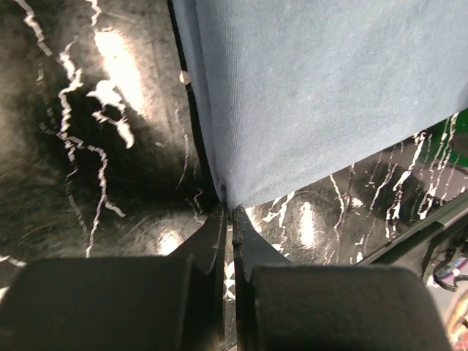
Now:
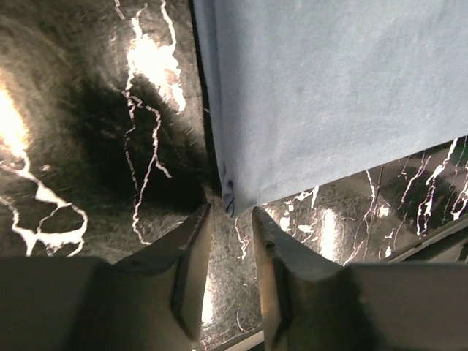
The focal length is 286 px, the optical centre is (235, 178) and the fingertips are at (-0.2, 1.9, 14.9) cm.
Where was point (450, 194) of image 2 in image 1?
[416, 197]
